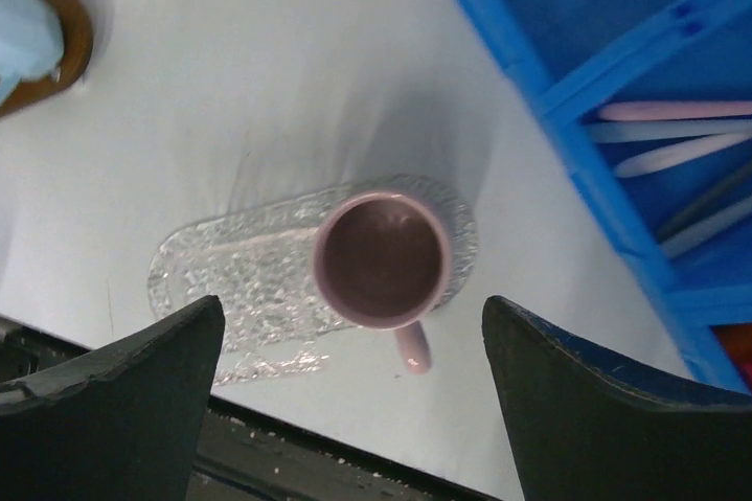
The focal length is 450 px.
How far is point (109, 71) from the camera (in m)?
0.408
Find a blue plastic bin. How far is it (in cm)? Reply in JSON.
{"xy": [631, 53], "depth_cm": 23.6}
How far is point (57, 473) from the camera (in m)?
0.067
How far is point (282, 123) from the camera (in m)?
0.384
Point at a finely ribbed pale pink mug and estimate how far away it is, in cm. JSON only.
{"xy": [381, 252], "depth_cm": 36.8}
